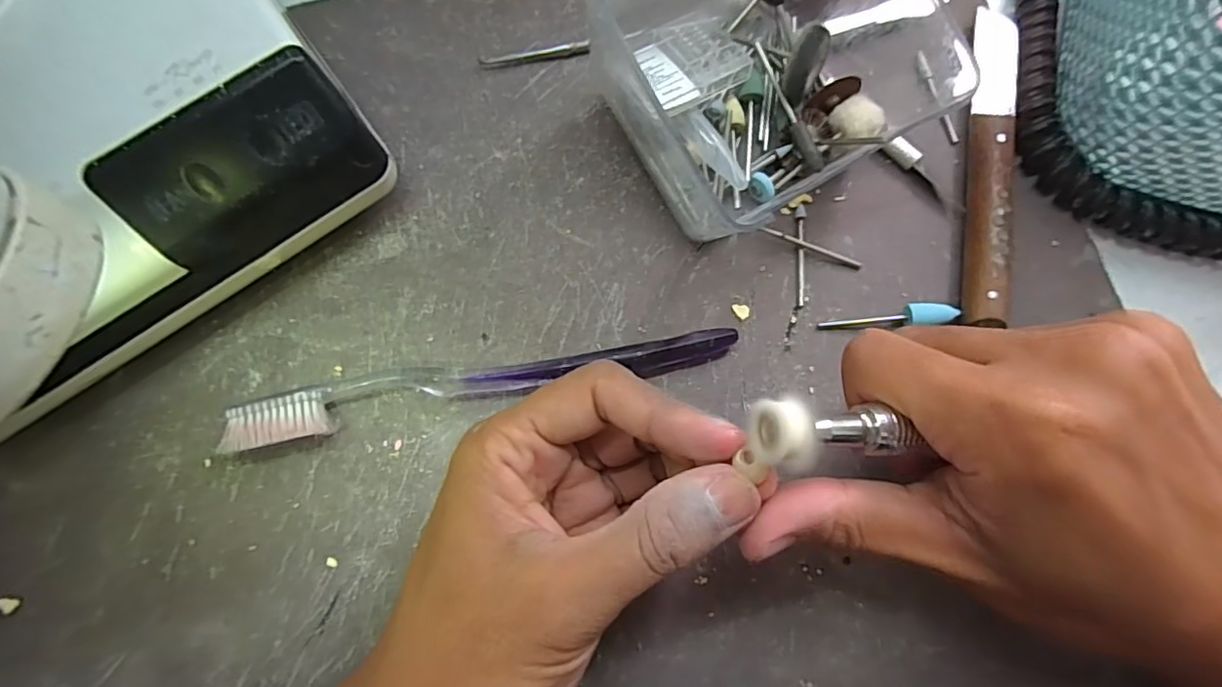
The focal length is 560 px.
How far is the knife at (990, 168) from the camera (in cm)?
22.3
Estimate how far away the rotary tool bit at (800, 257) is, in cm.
22.4
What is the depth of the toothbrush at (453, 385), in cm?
21.0
